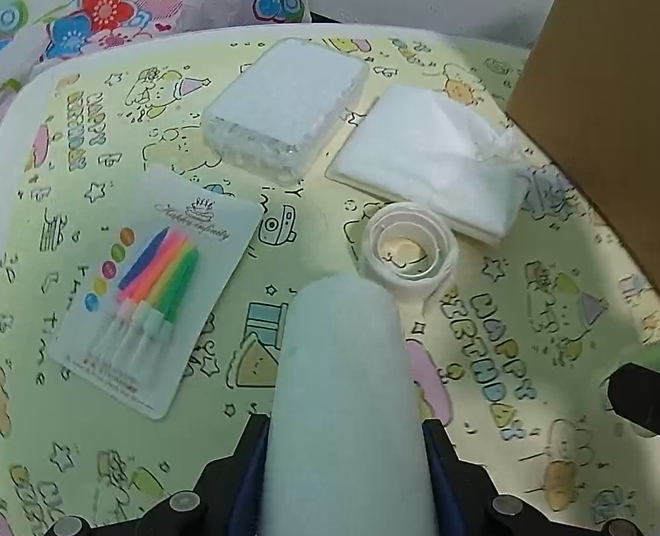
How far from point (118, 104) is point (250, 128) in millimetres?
94

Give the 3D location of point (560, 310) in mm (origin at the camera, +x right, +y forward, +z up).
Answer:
(114, 176, -19)

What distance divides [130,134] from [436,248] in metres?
0.174

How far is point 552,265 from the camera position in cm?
18.6

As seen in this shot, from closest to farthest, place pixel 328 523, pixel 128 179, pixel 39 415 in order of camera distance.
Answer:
pixel 328 523, pixel 39 415, pixel 128 179

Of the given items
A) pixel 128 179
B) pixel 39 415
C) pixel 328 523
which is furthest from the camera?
pixel 128 179

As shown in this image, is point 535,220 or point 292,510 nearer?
point 292,510

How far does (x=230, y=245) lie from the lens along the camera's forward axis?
0.178 meters

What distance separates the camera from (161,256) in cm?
17.2

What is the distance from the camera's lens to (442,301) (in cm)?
17.4

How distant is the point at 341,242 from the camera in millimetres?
182

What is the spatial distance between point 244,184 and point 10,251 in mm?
132

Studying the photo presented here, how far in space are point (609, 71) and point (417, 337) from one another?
17.1cm

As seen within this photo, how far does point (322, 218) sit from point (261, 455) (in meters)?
0.116

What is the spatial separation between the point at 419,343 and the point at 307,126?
0.377 ft

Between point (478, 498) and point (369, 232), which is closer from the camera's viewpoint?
point (478, 498)

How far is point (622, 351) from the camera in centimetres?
16.8

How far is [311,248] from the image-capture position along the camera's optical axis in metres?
0.180

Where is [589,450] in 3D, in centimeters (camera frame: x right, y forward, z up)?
(12.5, 14.9, -8.5)

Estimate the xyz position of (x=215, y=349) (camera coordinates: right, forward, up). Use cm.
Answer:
(-4.7, 15.8, -3.3)

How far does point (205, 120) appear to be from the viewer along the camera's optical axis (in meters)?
0.191

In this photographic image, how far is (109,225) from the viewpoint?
0.578 feet
